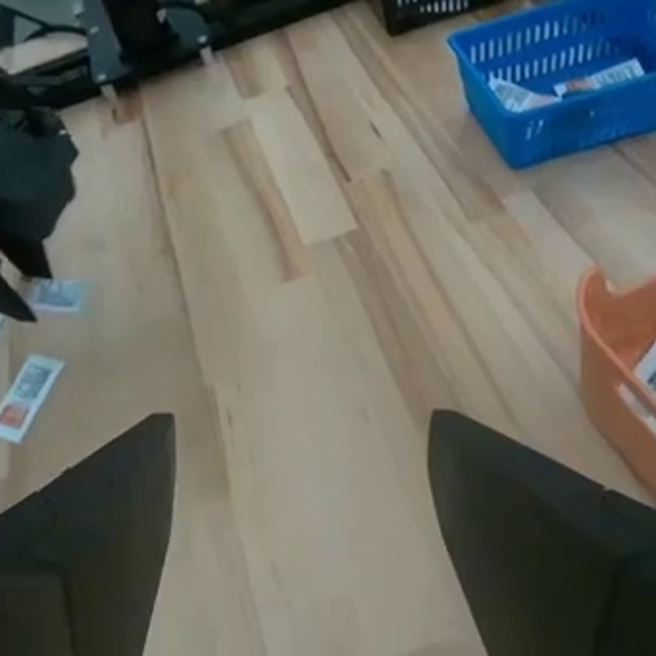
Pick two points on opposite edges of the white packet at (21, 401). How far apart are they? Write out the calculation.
True size ≈ 6.4 cm
Edge pixels: (1, 438), (47, 358)
Apparent size = √((47 - 1)² + (438 - 358)²) = 92 px
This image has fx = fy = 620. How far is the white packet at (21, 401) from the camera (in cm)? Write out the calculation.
Distance from the camera = focal length × true size / apparent size = 620 × 6.4 / 92 = 43.1 cm
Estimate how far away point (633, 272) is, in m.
0.374
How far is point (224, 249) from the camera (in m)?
0.471
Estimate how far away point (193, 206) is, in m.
0.510
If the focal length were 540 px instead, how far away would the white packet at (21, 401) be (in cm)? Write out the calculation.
Distance from the camera = focal length × true size / apparent size = 540 × 6.4 / 92 = 37.6 cm
